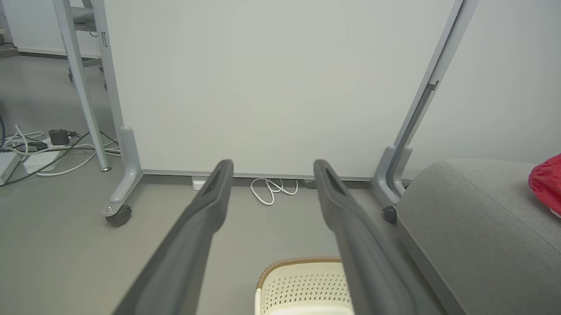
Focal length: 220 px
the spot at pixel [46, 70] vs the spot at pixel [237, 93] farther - The spot at pixel [46, 70]
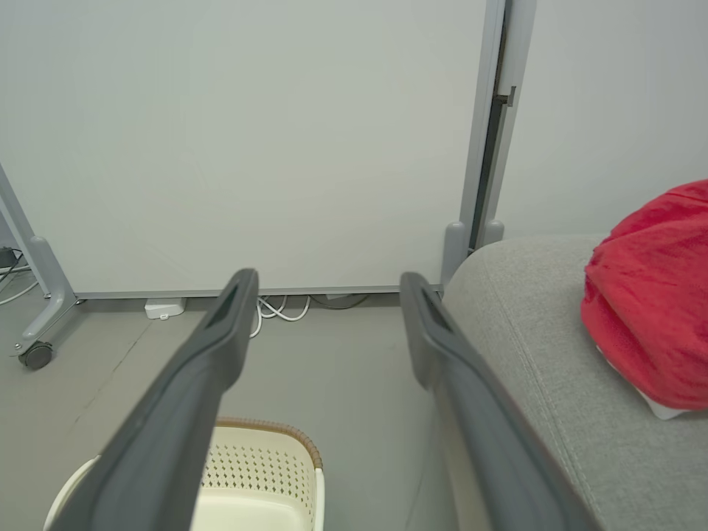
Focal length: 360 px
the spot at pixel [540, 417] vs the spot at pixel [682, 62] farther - The spot at pixel [682, 62]
